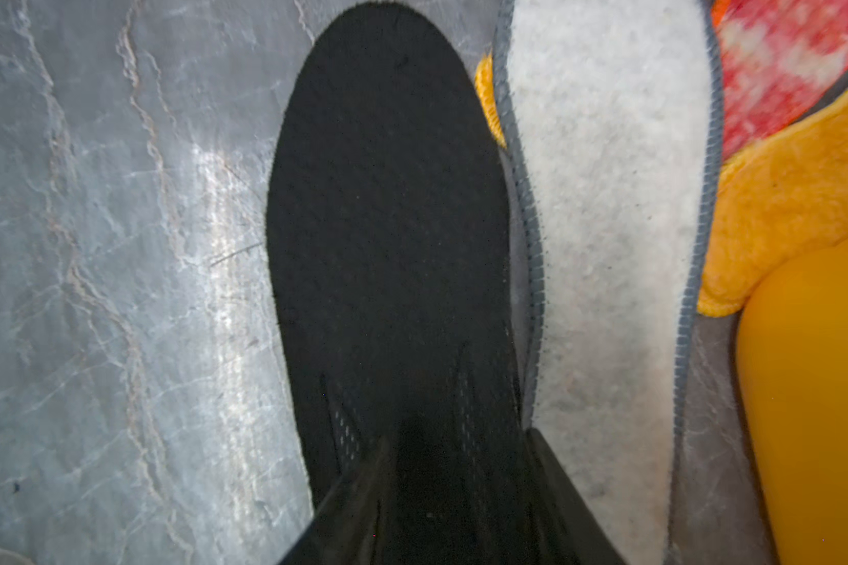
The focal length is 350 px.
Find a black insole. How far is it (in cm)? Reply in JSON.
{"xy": [388, 193], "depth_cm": 11.9}
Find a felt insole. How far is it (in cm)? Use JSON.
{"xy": [607, 80], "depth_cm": 12.4}
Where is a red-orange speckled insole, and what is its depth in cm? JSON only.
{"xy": [795, 26], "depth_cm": 15.7}
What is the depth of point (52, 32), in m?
0.111
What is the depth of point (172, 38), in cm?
11.7
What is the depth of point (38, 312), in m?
0.103
